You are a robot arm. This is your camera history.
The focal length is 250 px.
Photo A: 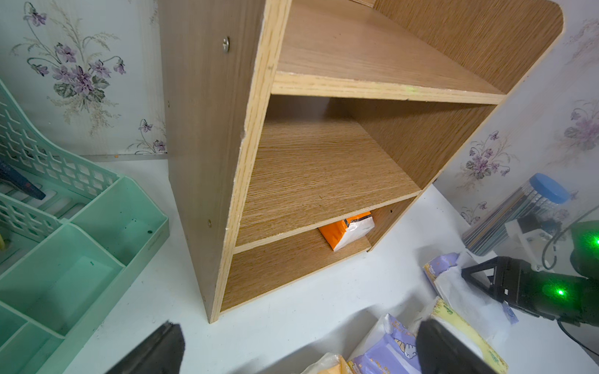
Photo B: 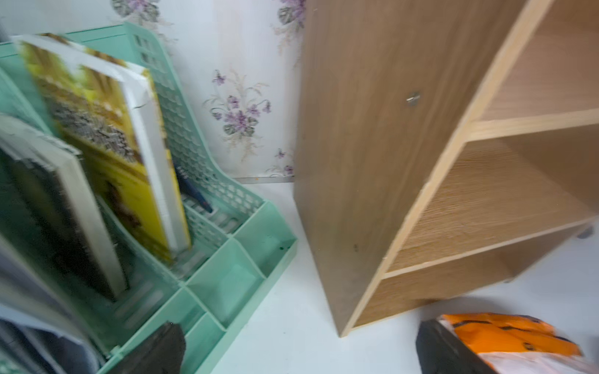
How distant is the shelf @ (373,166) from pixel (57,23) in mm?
488 mm

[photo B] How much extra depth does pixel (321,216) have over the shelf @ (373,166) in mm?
155 mm

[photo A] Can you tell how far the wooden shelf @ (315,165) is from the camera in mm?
346 mm

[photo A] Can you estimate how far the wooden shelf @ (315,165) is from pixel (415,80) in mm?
171 mm

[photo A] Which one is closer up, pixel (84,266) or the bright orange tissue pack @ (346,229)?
pixel (84,266)

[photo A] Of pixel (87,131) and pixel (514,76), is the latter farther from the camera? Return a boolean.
false

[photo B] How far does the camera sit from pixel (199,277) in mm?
317 mm

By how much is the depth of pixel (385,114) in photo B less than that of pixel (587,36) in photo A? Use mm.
356 mm

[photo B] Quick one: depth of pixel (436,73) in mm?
129 mm

